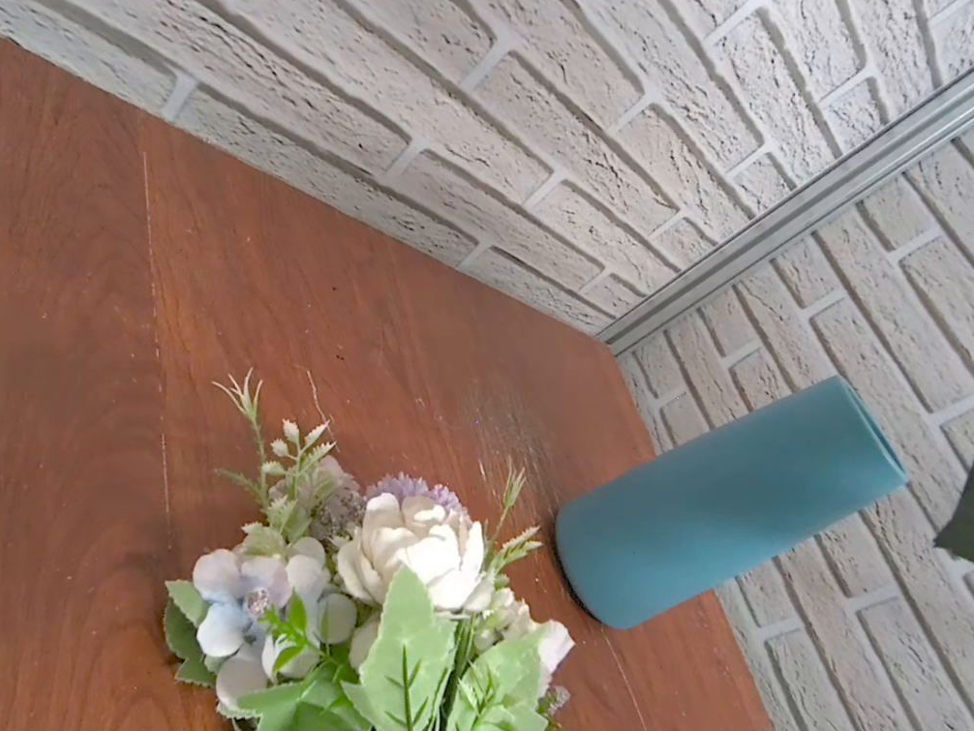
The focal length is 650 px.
Query: Picture the camera frozen in place: which way must the teal cylinder vase move to reach the horizontal centre of the image?
(A) right
(B) left
Result: (B)
Query: Toward the teal cylinder vase: does the white bloom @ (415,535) go closer to the camera or farther from the camera?
(A) farther
(B) closer
Result: (A)
Query: To bring the white bloom to the teal cylinder vase, should the robot move it toward the left or the right side of the image?
(A) left
(B) right
Result: (B)
